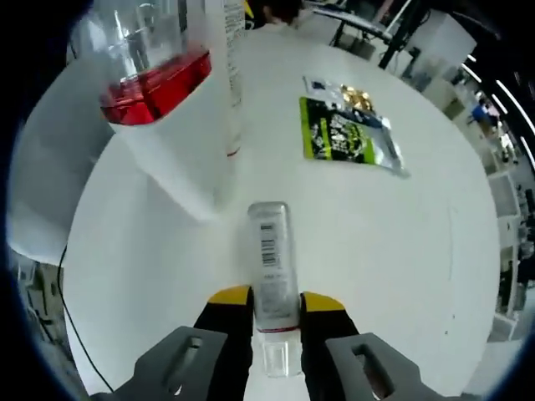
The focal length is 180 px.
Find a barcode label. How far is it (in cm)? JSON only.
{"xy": [272, 258], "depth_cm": 10.1}
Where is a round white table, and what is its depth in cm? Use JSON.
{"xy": [402, 250], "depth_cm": 16.6}
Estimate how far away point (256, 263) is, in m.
0.100
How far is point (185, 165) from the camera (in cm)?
7.0
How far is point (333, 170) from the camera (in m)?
0.184
